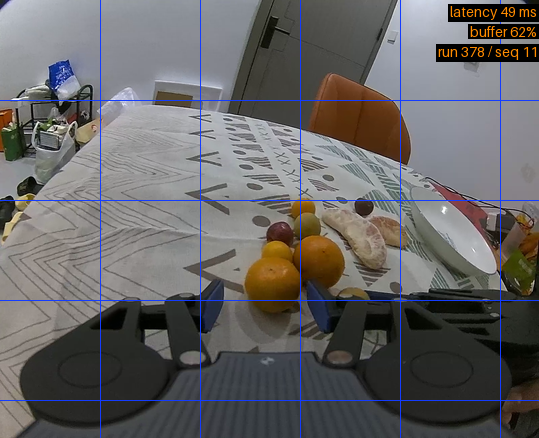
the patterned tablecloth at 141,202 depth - 20.9 cm
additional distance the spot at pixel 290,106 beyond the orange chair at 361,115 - 82.0 cm
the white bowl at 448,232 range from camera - 37.2 cm
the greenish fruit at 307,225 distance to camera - 23.4 cm
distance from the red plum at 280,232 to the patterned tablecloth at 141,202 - 12.9 cm
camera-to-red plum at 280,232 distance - 21.3 cm
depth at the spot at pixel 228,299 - 16.9 cm
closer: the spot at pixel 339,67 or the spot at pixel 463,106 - The spot at pixel 463,106
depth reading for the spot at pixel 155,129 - 33.8 cm
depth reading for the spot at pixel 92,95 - 122.6 cm
